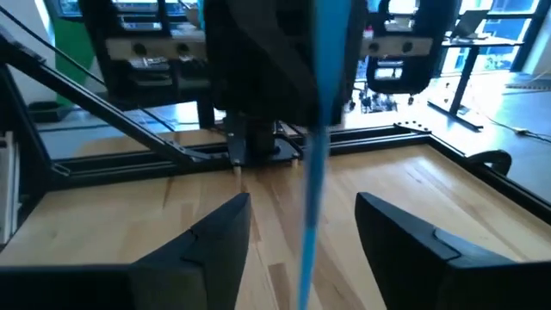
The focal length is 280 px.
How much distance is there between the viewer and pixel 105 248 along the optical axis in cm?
34.5

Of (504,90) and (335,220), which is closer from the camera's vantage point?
(335,220)

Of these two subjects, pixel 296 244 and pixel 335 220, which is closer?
pixel 296 244

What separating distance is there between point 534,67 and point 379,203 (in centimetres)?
541.1

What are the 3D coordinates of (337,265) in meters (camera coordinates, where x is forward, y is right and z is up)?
(0.330, 0.066, -0.130)

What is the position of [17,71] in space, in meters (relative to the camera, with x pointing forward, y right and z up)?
(0.359, -0.342, 0.109)

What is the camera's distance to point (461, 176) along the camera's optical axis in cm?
49.4

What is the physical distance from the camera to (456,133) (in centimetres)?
252.8

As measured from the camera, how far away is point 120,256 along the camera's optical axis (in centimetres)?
33.5

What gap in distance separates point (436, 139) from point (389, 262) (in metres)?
0.59

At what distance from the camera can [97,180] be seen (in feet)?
1.48

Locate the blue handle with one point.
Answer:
(314, 129)

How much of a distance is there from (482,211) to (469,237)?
0.07 m

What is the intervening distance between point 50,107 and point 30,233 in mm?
2855

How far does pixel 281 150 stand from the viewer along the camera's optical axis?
51.9 centimetres

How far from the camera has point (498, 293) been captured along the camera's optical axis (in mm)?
46

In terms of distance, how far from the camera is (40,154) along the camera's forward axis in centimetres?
40.7
